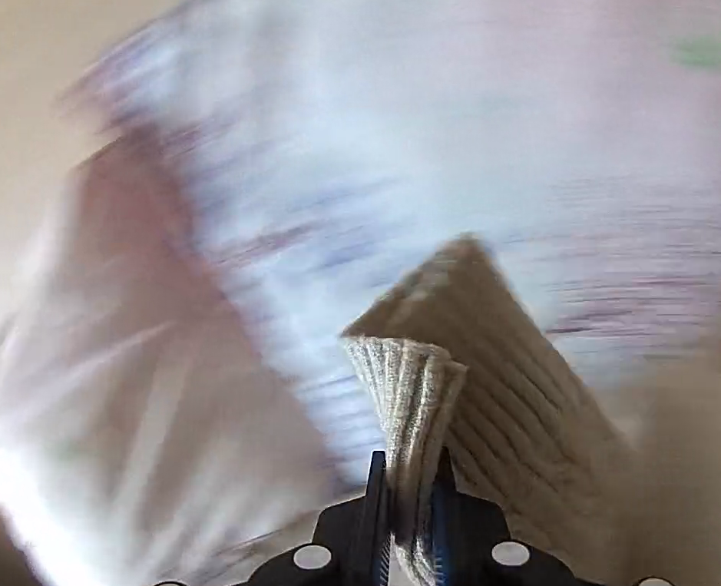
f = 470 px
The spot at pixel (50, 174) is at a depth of 34.8 cm.
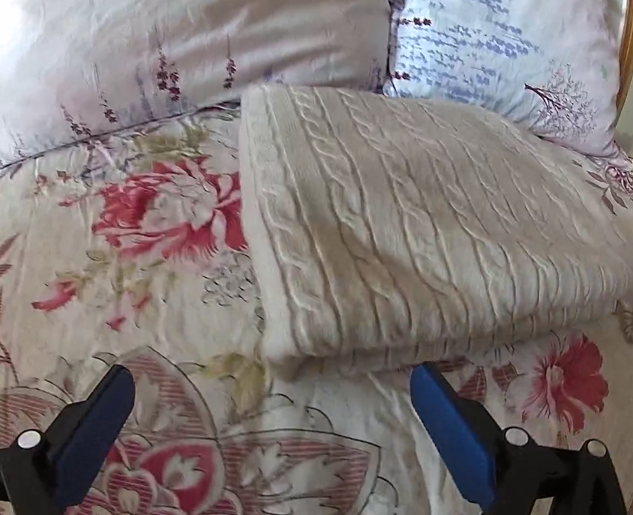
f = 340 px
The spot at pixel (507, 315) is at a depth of 12.8 cm.
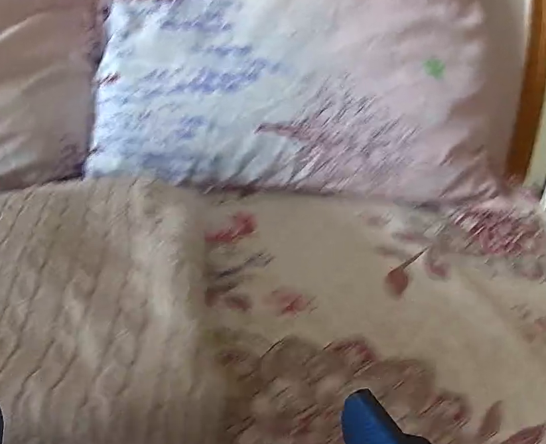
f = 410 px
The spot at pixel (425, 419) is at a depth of 18.1 cm.
